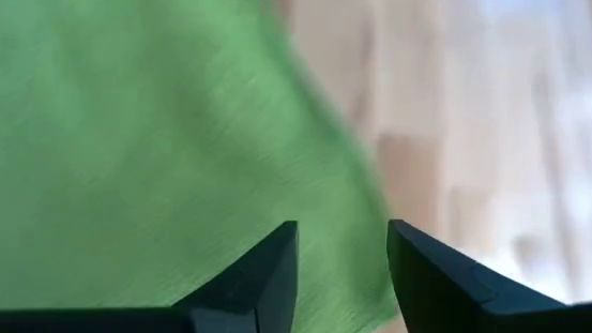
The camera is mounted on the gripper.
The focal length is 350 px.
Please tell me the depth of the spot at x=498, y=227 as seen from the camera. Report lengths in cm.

Depth: 18.1 cm.

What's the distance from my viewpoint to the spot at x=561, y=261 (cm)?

Around 19.8 cm.

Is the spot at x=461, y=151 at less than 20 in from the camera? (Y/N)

Y

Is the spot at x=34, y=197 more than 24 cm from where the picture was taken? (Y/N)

N

